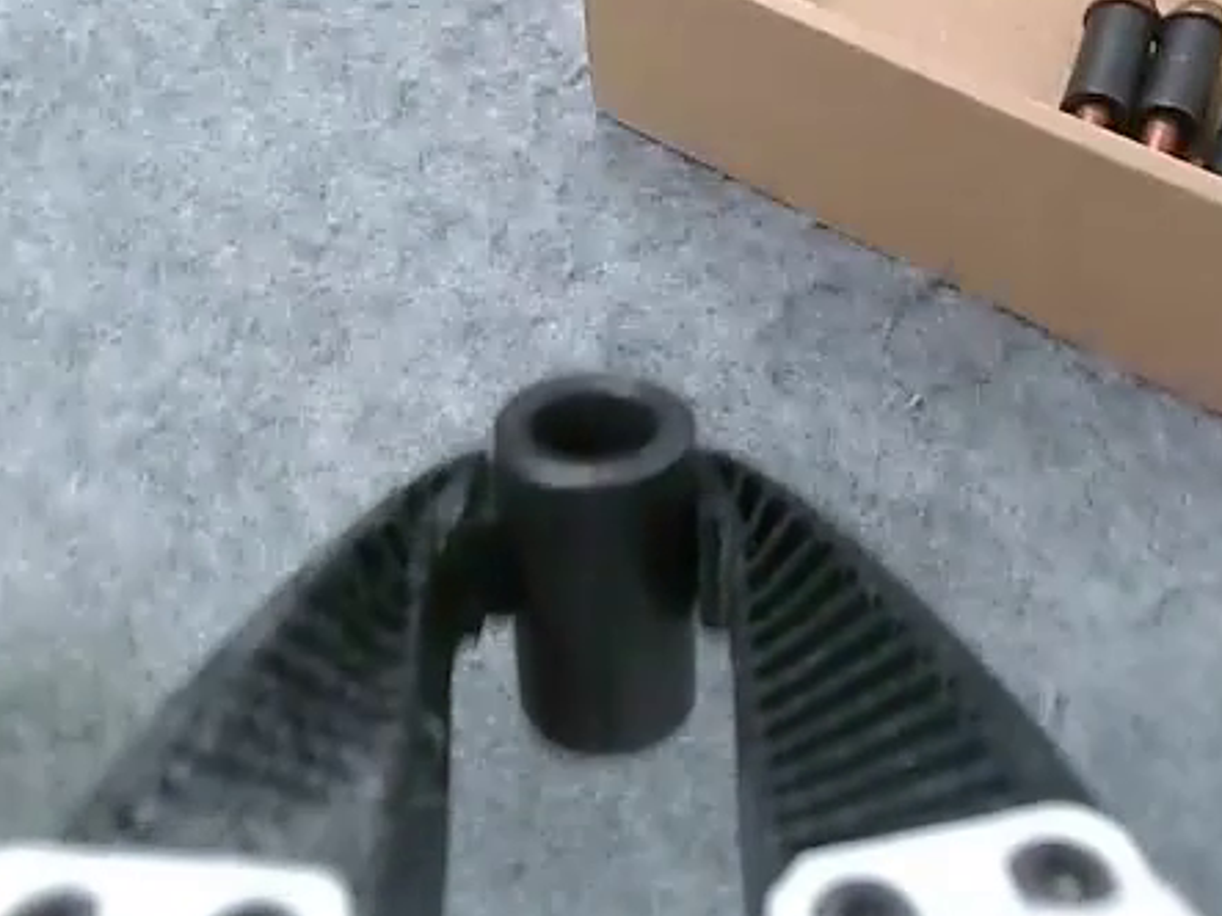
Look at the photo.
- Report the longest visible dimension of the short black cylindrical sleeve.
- It's 1.5 inches long.
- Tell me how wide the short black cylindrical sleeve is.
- It measures about 0.7 inches.
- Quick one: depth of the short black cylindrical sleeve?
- It's 4.8 inches away.
